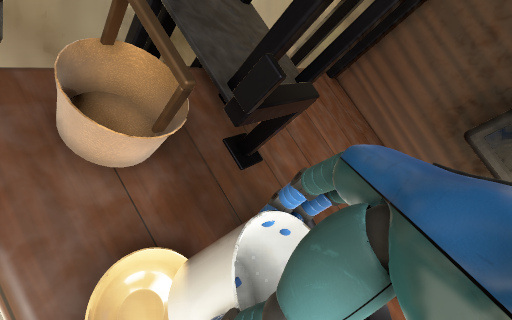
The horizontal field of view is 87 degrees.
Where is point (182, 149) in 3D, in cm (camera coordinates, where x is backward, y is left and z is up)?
(-44.6, 12.1, 1.7)

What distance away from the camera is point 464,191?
0.063 metres

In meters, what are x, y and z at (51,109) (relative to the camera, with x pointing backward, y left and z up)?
(-0.348, 0.263, 0.065)

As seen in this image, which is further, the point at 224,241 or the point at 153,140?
the point at 153,140

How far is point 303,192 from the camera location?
0.170 m

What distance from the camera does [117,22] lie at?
316 mm

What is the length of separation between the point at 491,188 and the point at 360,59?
1.073m

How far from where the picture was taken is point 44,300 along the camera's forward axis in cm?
25.7

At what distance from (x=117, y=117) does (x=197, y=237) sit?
21.0 centimetres

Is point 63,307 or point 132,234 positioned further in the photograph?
point 132,234

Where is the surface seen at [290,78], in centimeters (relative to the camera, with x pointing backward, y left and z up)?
(-75.1, -9.6, 22.6)

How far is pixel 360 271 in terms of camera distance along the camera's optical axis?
7.5 centimetres

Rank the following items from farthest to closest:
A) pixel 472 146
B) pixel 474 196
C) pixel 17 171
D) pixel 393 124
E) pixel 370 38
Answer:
pixel 393 124 → pixel 370 38 → pixel 472 146 → pixel 17 171 → pixel 474 196

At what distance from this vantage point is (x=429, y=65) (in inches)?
34.93

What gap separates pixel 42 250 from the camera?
274 millimetres

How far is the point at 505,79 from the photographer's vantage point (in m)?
0.788

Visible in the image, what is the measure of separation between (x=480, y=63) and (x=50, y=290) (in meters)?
1.110

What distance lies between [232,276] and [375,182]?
85 millimetres

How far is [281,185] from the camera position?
555 mm

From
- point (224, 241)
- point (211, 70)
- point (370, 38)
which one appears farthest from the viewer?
point (370, 38)

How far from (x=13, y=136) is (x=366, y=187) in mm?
381

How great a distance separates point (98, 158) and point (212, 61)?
0.319 metres

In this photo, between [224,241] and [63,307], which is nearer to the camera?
[224,241]
